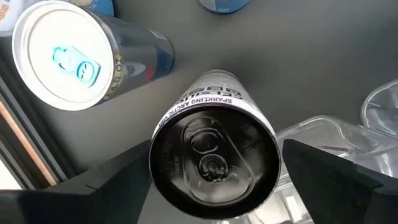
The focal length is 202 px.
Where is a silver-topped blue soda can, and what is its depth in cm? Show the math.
Pixel: (68, 52)
Opposite edges: (71, 110), (104, 16)
Size in the image = √((104 − 71)² + (110 − 16)²) = 100 px
Physical size ≈ 5.0 cm
Distance from the camera = focal length × physical size / size in the image = 202 × 5.0 / 100 = 10.1 cm
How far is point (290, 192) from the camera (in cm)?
25.9
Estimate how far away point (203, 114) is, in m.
0.078
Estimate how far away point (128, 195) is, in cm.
7.9
